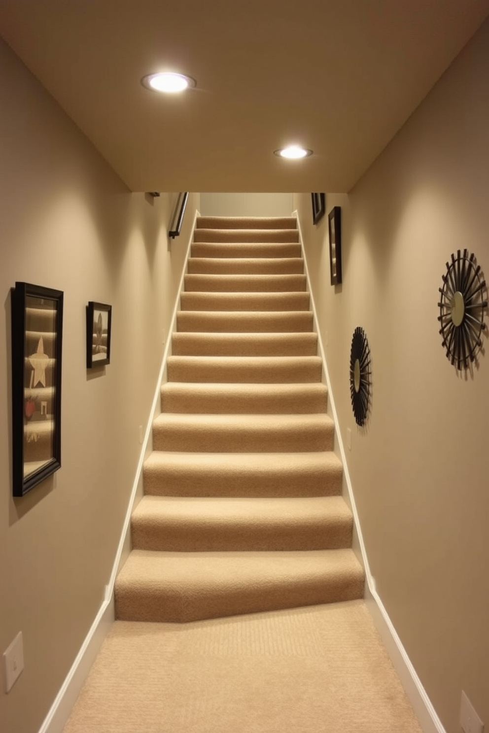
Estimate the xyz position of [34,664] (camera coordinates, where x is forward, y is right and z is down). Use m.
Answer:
(1.69, -0.65, 0.93)

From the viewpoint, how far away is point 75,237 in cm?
204

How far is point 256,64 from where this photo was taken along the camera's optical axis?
5.12ft

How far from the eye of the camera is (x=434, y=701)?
1.83 metres

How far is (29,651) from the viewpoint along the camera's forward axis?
1.64 metres

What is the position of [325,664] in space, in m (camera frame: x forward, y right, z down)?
(2.32, 0.35, 1.27)

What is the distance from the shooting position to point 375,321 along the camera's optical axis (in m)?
2.60

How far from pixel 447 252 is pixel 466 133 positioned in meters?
0.35

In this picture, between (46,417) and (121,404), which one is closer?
(46,417)

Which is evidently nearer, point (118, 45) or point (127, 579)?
point (118, 45)

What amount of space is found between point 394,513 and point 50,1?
211 cm

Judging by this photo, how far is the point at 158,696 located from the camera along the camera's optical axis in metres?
2.12

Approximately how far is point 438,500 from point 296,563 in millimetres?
1334

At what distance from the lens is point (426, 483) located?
1.90 meters

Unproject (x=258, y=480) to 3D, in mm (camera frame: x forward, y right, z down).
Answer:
(3338, 87, 703)

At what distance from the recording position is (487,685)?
1423mm

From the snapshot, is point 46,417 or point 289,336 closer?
point 46,417

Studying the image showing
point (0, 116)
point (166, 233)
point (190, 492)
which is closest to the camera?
point (0, 116)

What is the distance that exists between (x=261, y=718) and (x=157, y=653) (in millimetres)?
605

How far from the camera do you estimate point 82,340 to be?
85.5 inches

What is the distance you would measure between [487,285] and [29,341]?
1.28 m

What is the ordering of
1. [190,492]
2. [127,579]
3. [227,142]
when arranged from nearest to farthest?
[227,142]
[127,579]
[190,492]

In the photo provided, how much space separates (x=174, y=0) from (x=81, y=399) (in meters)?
1.42
